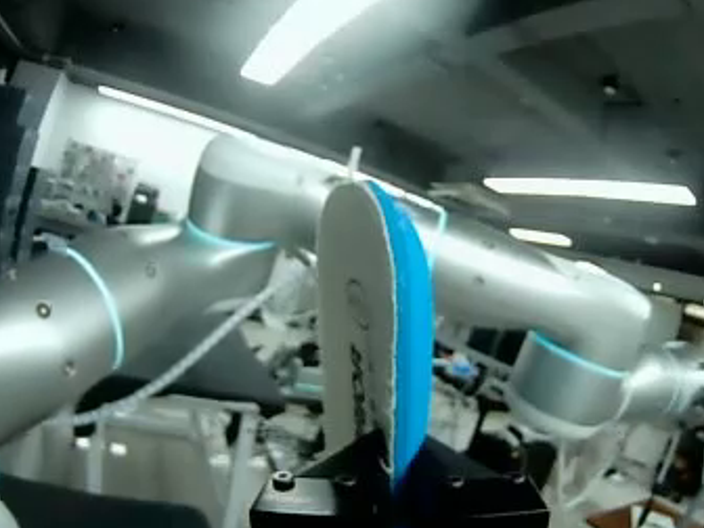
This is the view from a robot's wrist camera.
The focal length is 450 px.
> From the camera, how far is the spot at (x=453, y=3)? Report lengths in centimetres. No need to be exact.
Around 244cm
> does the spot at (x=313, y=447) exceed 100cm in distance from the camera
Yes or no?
Yes
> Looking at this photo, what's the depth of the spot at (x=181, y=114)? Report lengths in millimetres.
Around 4585mm
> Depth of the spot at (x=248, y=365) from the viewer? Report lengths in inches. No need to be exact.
Around 68in
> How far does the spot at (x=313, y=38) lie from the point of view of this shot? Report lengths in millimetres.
Around 2457mm
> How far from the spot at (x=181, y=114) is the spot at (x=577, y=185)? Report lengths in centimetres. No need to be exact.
Around 421cm
